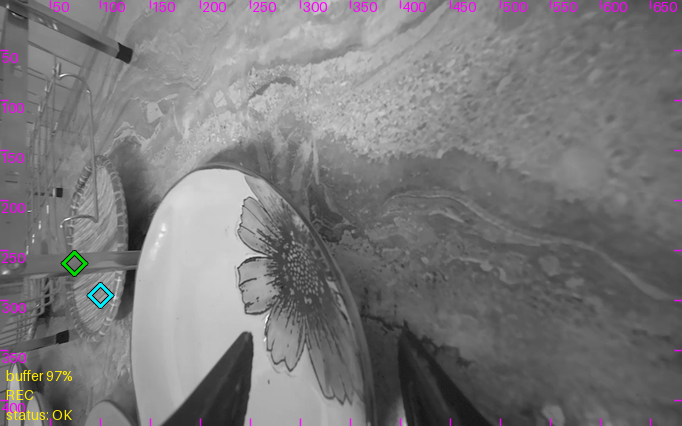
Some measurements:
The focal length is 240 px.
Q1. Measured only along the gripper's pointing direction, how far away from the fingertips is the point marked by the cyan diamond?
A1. 13.1cm.

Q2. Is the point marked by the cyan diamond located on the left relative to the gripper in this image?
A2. Yes.

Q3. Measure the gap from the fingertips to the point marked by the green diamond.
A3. 19.1cm.

